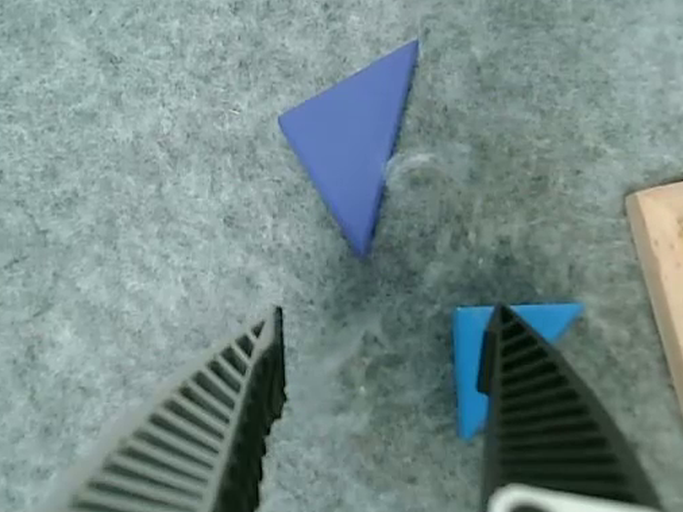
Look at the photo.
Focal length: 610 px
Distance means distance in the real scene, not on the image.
direct distance the spot at (207, 62)–the spot at (382, 281): 8.7 cm
est. distance the spot at (340, 395) to the spot at (601, 319): 7.6 cm
depth to the spot at (65, 216): 18.1 cm
the spot at (207, 62) z-depth: 18.9 cm
